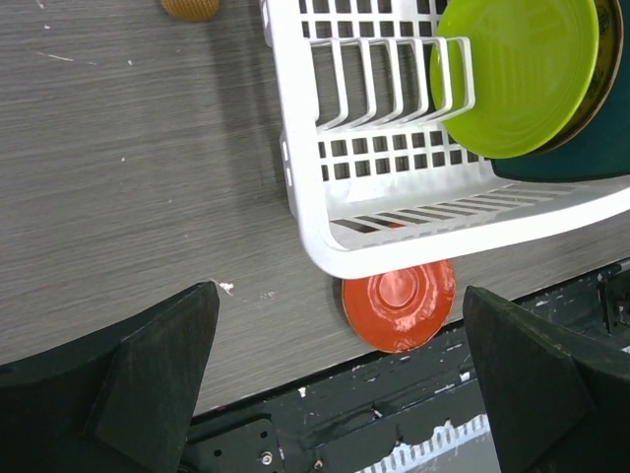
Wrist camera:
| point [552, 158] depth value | 345 mm |
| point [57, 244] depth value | 327 mm |
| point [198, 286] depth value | 137 mm |
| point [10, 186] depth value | 316 mm |
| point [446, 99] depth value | 348 mm |
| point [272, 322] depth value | 379 mm |
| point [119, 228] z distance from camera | 338 mm |
